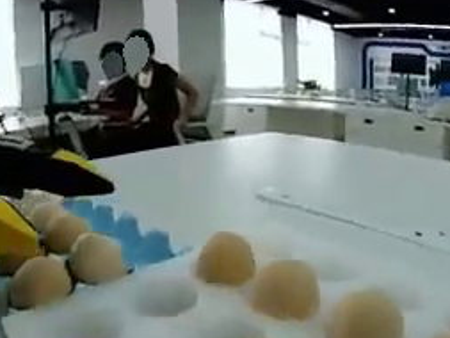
[INFO] Euclidean the tan egg at x=287, y=290–the brown egg at x=226, y=264: 0.049 meters
[INFO] the tan egg at x=287, y=290 real width: 0.037 meters
[INFO] the brown egg at x=226, y=264 distance from viewpoint: 0.237 meters
[INFO] the brown egg at x=226, y=264 width (real): 0.037 meters
